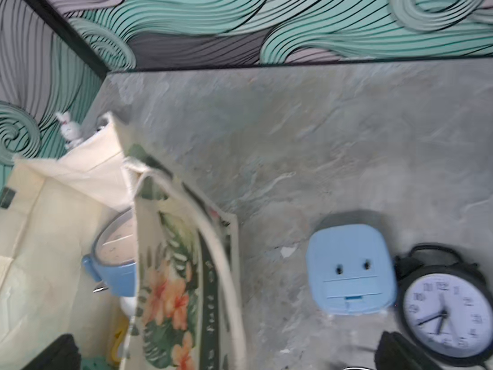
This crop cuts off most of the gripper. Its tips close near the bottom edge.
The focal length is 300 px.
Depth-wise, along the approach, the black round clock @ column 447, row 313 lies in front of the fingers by 160 mm.
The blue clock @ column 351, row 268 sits 341 mm from the camera.
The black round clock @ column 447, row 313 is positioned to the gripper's right.
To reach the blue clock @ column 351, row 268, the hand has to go right.
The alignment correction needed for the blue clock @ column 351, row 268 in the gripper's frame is 142 mm to the right and 148 mm down.
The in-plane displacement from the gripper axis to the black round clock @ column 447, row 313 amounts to 228 mm to the right and 167 mm down.
